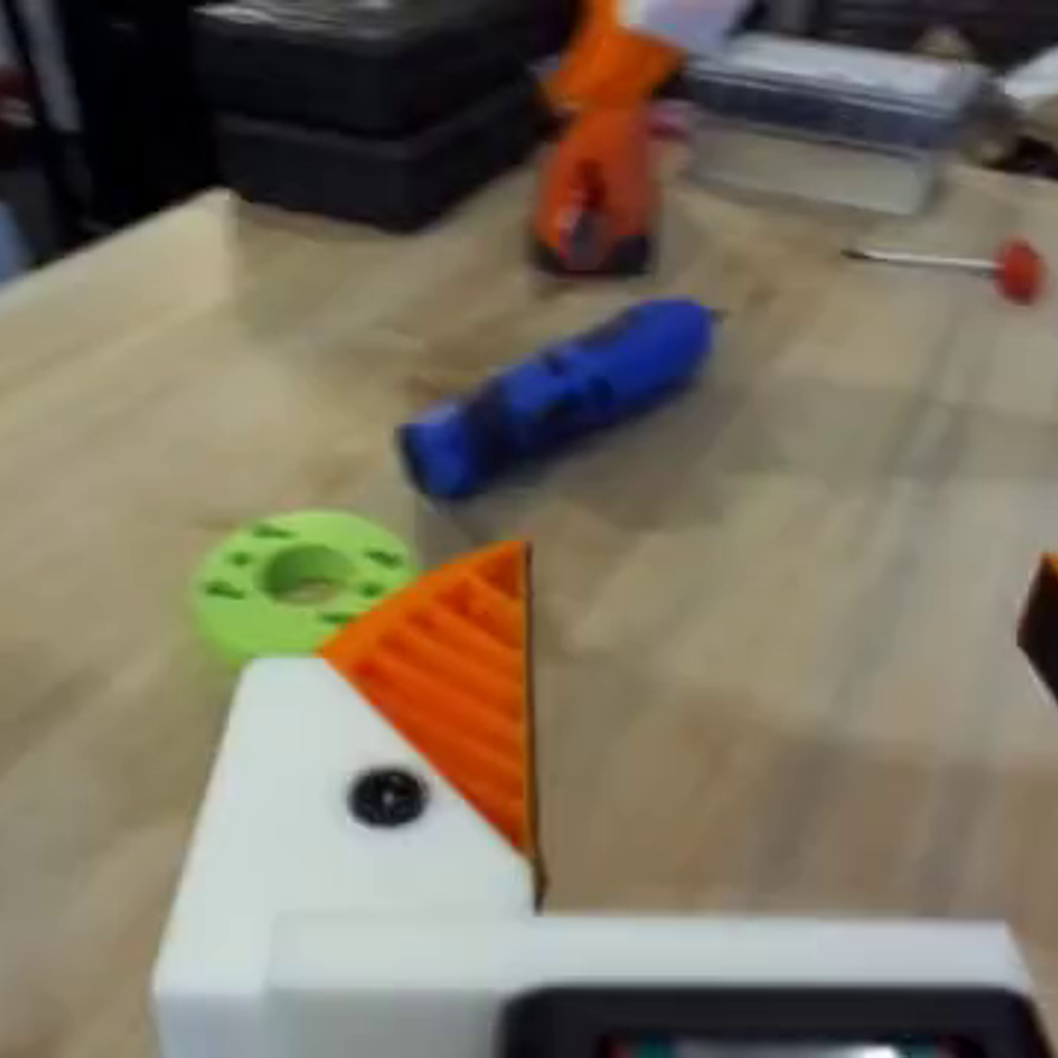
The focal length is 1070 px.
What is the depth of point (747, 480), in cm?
51.7
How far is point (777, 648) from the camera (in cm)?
42.5
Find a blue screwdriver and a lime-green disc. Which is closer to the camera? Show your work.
Blue screwdriver: at (615, 368), depth ≈ 52.8 cm
Lime-green disc: at (304, 571), depth ≈ 44.3 cm
Depths: 44.3 < 52.8
Closer to the camera: lime-green disc
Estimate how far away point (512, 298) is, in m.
0.674
